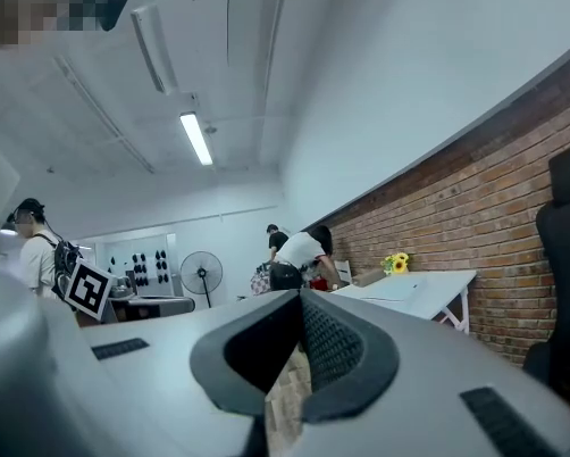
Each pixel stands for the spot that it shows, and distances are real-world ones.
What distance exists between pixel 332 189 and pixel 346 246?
71.0cm

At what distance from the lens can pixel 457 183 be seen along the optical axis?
2.057ft

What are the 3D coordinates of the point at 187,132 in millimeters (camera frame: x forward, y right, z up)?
(1991, -1369, 1278)

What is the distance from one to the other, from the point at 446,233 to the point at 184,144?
4.00 m

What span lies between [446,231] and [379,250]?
0.67 m

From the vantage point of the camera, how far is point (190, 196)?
11.617 feet

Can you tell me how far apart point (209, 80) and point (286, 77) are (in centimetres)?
97.8

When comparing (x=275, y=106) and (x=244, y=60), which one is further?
(x=275, y=106)

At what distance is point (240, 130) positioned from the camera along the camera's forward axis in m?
2.68

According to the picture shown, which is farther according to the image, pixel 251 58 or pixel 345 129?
pixel 251 58

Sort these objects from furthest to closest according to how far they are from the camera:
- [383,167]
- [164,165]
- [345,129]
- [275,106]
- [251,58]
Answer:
[164,165] > [275,106] > [251,58] > [345,129] > [383,167]

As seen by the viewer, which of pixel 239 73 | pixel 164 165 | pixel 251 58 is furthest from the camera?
pixel 164 165

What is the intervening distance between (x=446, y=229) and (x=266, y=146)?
3.18m

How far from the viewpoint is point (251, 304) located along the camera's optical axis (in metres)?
0.10

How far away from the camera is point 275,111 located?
2267 millimetres

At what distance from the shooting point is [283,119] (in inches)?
97.00

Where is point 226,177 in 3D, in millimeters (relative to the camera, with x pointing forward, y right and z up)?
(3716, -1349, 1128)

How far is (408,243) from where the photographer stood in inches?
41.81

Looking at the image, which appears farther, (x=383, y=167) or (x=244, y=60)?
(x=244, y=60)

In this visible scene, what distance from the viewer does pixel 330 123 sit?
1.43 metres

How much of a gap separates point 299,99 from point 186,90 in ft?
4.72

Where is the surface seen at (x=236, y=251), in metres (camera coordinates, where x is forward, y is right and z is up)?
(3.499, -0.991, -0.486)

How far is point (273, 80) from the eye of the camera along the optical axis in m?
1.69
